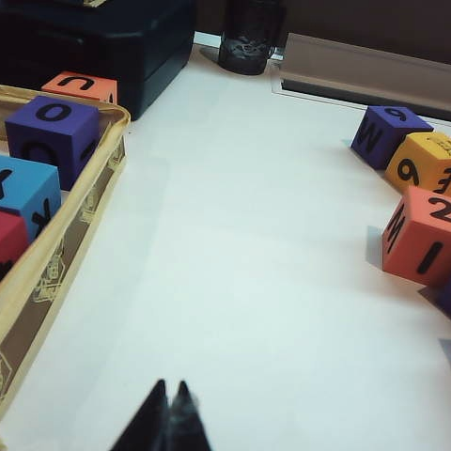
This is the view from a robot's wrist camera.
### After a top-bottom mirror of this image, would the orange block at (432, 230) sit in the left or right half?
right

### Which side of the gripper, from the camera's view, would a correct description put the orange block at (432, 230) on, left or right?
right

